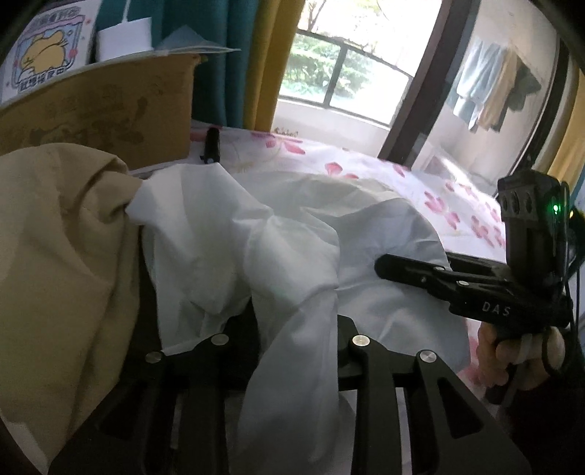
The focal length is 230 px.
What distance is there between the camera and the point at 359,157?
1.339 ft

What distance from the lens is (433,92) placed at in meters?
0.36

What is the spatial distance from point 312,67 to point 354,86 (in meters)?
0.41

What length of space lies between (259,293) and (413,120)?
543mm

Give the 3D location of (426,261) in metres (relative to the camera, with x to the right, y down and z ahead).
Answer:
(0.104, 0.017, 0.148)

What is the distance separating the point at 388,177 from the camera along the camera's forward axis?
38.2 centimetres

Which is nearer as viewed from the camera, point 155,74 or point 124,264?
point 124,264

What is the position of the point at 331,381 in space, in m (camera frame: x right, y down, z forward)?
(0.014, 0.045, 0.060)

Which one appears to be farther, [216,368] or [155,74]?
[155,74]

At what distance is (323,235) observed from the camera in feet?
0.39

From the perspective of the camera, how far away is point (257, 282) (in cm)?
8.6

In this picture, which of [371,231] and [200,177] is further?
[371,231]

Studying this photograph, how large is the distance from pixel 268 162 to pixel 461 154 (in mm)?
2395

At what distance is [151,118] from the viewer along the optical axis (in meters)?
0.18

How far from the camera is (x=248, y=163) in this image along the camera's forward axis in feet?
0.91

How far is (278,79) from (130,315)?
0.33 metres

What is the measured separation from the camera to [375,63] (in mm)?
1361

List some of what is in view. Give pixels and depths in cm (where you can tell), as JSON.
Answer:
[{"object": "flowered bed sheet", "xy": [457, 204], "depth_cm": 41.5}, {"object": "tan garment", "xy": [62, 255]}, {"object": "large white garment", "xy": [292, 234], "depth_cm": 10.5}]
